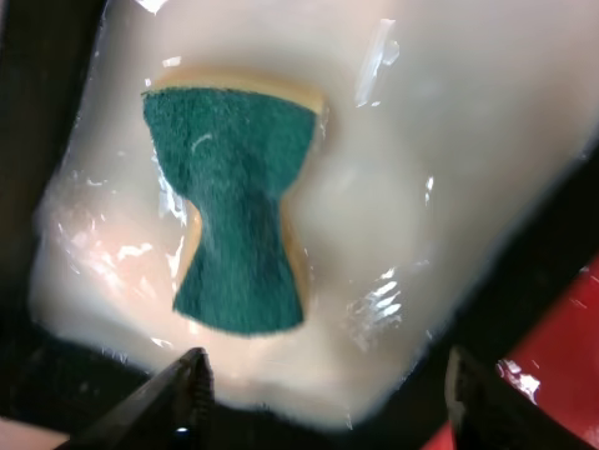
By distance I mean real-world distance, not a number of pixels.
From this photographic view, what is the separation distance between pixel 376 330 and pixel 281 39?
133 millimetres

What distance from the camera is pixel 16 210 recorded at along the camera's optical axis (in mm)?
164

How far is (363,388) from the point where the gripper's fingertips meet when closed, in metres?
0.127

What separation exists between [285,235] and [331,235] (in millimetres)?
25

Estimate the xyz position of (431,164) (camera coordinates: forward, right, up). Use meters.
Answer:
(0.155, 0.052, 0.024)

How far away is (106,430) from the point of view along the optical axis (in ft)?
0.203

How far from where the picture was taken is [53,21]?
0.447 feet

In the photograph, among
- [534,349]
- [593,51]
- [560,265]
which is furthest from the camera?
[534,349]

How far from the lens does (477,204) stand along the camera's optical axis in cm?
16.2

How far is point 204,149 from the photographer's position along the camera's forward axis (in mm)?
129

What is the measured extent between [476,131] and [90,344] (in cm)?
19.6

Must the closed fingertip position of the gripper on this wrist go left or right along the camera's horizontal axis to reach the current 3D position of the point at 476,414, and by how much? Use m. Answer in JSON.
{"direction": "right", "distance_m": 0.026}

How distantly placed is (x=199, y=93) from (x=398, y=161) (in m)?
0.077

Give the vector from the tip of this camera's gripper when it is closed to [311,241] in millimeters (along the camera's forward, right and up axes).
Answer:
(77, -1, 27)

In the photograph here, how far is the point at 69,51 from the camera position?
14.3 cm

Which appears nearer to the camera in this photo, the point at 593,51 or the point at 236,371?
the point at 593,51

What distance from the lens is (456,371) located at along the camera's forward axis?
0.084 meters

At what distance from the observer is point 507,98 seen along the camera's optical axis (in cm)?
14.3

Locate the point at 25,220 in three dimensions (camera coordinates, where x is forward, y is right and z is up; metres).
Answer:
(0.170, -0.109, 0.002)

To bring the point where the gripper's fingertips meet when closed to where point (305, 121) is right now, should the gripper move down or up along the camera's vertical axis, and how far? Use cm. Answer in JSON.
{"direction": "up", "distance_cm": 6.7}

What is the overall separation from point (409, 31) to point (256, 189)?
75 mm

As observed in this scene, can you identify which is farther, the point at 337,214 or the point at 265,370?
the point at 265,370

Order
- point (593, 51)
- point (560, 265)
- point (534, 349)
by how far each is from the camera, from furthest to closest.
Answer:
point (534, 349) > point (560, 265) > point (593, 51)

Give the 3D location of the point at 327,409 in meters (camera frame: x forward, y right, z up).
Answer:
(0.216, 0.015, -0.099)

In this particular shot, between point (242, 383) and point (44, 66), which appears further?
point (242, 383)

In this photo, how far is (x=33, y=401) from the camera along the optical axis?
17.6 cm

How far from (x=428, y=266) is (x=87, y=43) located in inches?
6.12
